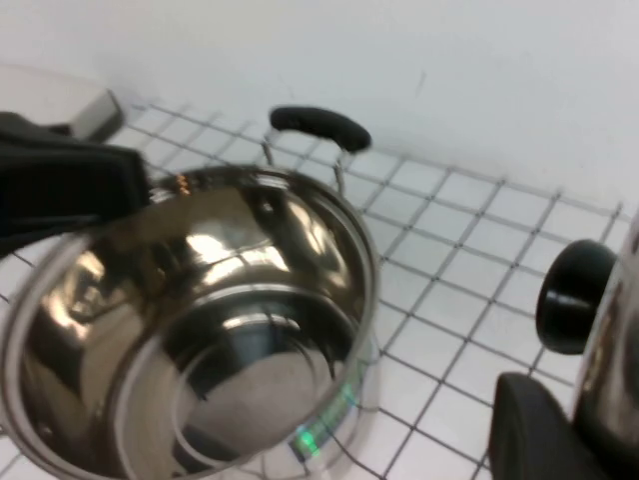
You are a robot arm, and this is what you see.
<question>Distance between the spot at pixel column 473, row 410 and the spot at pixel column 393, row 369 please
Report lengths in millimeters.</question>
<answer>Roughly 63 mm.</answer>
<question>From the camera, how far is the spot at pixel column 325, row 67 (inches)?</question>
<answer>Roughly 22.1 in.</answer>
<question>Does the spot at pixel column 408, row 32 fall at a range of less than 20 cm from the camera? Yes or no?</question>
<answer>No.</answer>
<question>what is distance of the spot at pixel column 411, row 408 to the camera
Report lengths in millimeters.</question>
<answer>Roughly 427 mm.</answer>
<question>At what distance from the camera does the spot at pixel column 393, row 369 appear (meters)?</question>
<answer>Roughly 0.449 m.</answer>
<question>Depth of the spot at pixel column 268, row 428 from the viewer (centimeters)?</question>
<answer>Roughly 43.2 cm.</answer>
